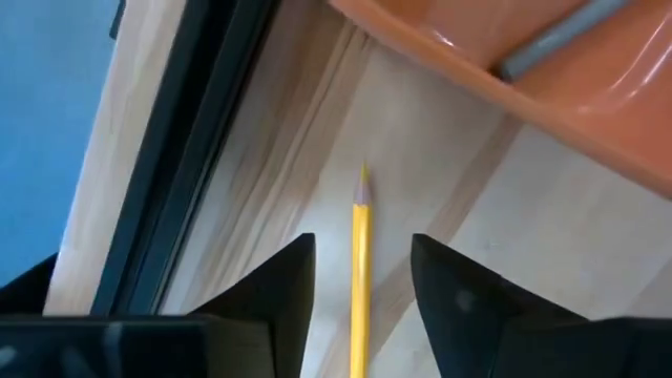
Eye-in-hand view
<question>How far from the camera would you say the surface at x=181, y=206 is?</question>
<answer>approximately 0.111 metres</answer>
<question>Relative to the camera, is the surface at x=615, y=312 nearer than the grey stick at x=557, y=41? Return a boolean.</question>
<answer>false</answer>
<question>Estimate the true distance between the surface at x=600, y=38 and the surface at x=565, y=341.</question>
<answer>approximately 0.114 metres</answer>
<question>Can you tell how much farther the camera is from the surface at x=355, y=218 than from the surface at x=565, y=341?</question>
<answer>approximately 0.085 metres</answer>
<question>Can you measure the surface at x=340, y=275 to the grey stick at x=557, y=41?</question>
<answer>approximately 0.113 metres</answer>
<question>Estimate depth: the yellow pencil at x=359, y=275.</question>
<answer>approximately 0.135 metres</answer>
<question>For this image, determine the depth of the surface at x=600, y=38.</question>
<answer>approximately 0.112 metres</answer>
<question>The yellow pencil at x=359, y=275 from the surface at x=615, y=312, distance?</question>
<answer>approximately 0.113 metres</answer>
